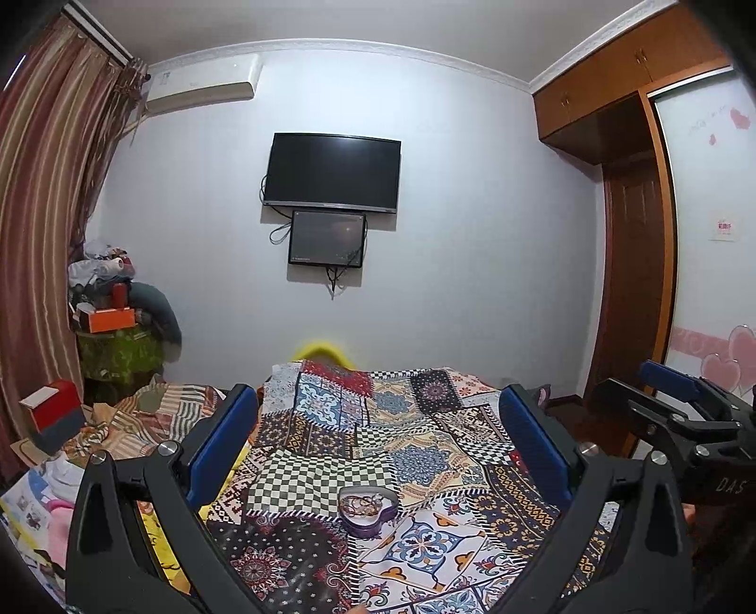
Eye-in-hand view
Is the width of the small screen smaller than 20 in?
a. Yes b. No
a

With the small screen as the destination, does the purple heart-shaped box at pixel [367, 511] travel closer to the camera or farther from the camera?
a. farther b. closer
a

camera frame: the location of the wall television at pixel [332, 173] relative to the purple heart-shaped box at pixel [367, 511], as left/right, up/down, forward/back distances?
a. left: 9 in, up: 41 in, forward: 42 in b. right: 9 in, up: 41 in, forward: 42 in c. left: 9 in, down: 41 in, forward: 42 in d. right: 9 in, down: 41 in, forward: 42 in
a

If someone slid the purple heart-shaped box at pixel [367, 511] over to the small screen, would it travel up or down in the frame?
a. down b. up
b

